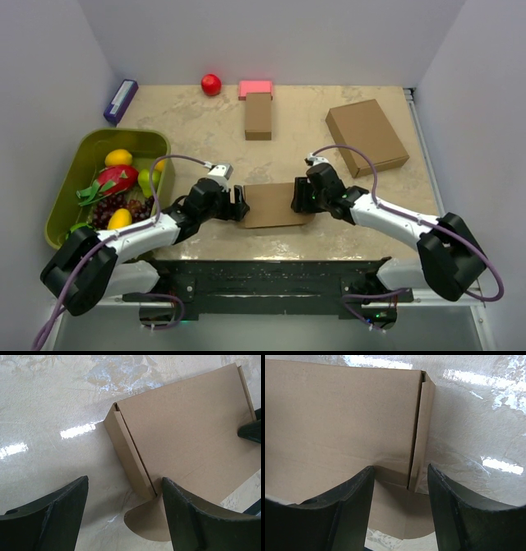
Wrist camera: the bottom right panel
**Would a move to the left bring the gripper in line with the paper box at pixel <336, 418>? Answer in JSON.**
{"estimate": true}

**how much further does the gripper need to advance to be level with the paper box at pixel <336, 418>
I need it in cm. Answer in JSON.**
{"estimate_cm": 3.0}

